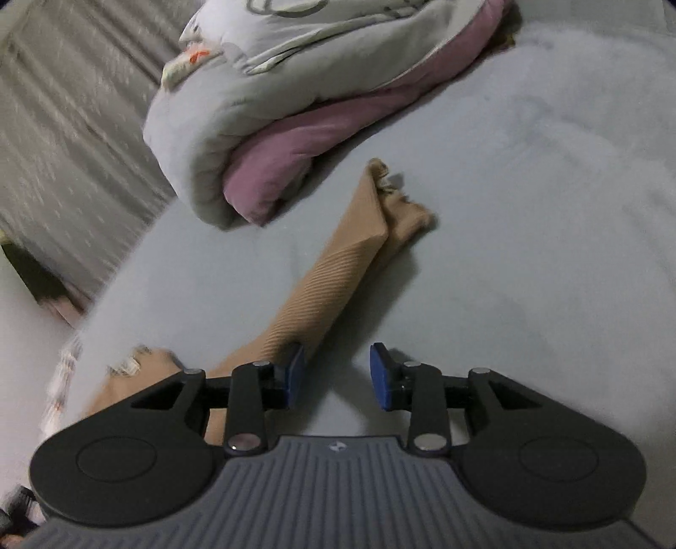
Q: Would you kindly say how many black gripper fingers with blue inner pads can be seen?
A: There are two of them.
Q: Measure the bed sheet located at (527, 190) to the tan ribbed garment located at (338, 262), straight line. [cm]
A: About 12.7 cm
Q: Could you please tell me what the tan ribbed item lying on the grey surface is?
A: It appears to be a knitted garment.
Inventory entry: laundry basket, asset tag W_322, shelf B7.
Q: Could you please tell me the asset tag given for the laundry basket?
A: The asset tag is W_322.
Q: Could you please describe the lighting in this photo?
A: Dim and soft
